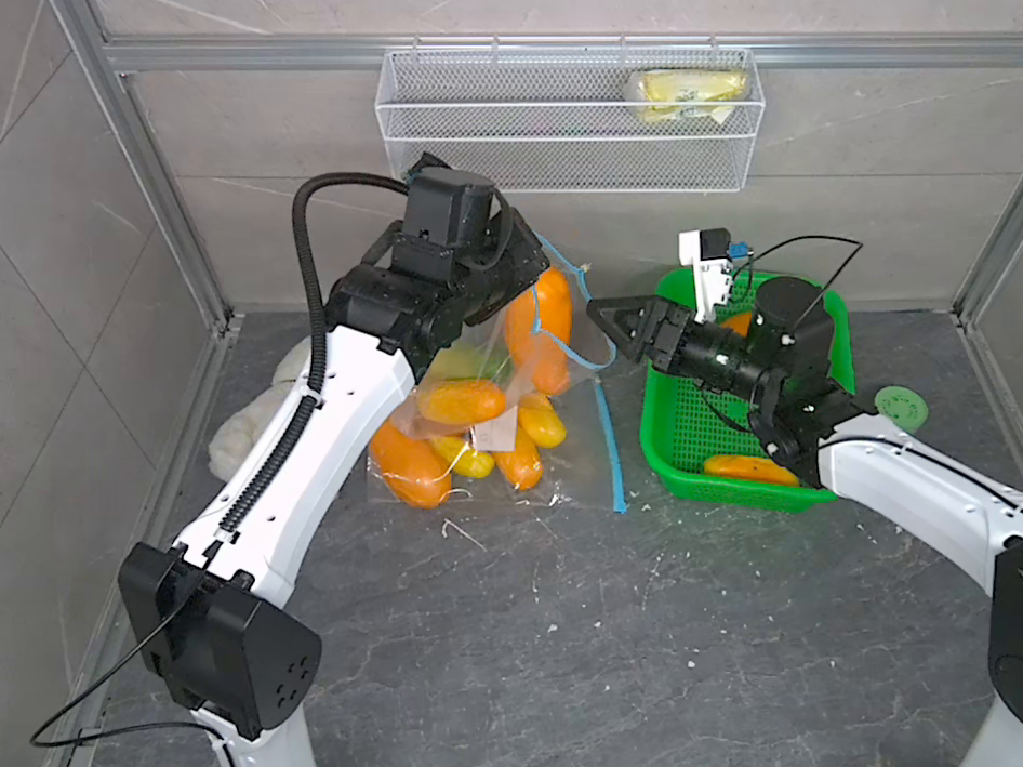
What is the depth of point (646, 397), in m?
0.992
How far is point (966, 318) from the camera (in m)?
1.265
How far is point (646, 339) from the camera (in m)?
0.722
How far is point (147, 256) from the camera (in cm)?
106.4
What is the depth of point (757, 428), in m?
0.706
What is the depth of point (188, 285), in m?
1.197
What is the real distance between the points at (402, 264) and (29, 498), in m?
0.533
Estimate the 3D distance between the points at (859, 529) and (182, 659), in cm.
79.7
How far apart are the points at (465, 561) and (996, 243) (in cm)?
88.9
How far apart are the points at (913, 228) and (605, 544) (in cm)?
65.2
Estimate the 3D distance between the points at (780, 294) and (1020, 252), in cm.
69.5
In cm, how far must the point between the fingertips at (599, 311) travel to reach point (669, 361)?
10.8
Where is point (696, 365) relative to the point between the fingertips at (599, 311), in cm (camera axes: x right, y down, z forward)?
8.8, 5.6, -6.2
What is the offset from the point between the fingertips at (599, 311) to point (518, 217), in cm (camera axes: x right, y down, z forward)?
-7.8, -7.3, -11.1
